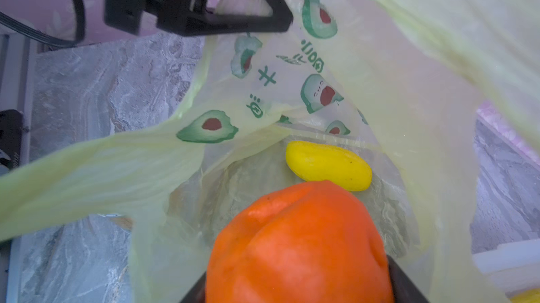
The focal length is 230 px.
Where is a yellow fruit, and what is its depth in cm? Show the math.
Pixel: (318, 161)
Endpoints: (285, 155), (372, 175)
Span in the image = √((372 - 285)² + (175 - 155)²) = 89 px
True span ≈ 12.6 cm
Depth = focal length × true span / span in the image = 230 × 12.6 / 89 = 32.6 cm
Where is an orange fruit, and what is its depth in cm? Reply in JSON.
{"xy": [300, 285], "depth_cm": 6.2}
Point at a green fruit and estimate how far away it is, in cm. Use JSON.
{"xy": [210, 129], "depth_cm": 20.0}
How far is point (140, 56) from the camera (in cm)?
43.8
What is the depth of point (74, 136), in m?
0.324
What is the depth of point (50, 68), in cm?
39.0
